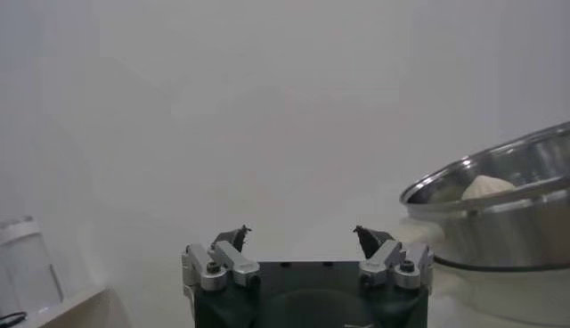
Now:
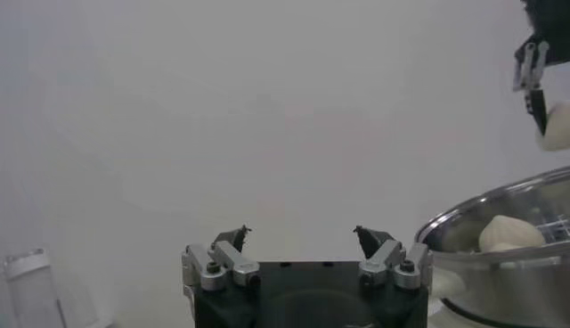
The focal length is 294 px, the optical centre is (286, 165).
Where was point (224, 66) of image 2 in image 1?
[213, 31]
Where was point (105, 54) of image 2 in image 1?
[89, 17]
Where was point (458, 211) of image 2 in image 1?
[442, 174]
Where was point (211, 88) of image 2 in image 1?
[200, 54]
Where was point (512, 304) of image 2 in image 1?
[486, 247]
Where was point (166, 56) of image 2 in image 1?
[153, 20]
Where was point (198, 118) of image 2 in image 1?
[187, 85]
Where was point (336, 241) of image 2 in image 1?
[325, 208]
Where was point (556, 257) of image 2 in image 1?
[526, 199]
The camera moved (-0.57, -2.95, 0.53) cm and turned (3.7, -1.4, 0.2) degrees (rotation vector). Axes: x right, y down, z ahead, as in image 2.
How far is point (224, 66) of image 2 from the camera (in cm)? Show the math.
Same point in image 1: (213, 31)
Lens distortion: small
Corrected for the turn = (213, 31) rotated by (-3.7, 1.4, -0.2) degrees = (222, 54)
Parallax in y = 54 - 66 = -12 px
Pixels from centre = 54 - 165 = -111 px
Depth = (focal length · move down - pixels from centre · move ahead) / parallax = (294 · (-2.95) - (-111) · 0.53) / (-12) = (-867.3 - (-58.83)) / (-12) = -808.47 / (-12) = 67.4 cm
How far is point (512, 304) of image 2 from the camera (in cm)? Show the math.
Same point in image 1: (486, 247)
Lens distortion: small
Corrected for the turn = (486, 247) rotated by (-3.7, 1.4, -0.2) degrees = (501, 269)
Parallax in y = 269 - 304 = -35 px
Pixels from centre = 269 - 165 = 104 px
Depth = (focal length · move down - pixels from centre · move ahead) / parallax = (294 · (-2.95) - 104 · 0.53) / (-35) = (-867.3 - 55.12) / (-35) = -922.42 / (-35) = 26.4 cm
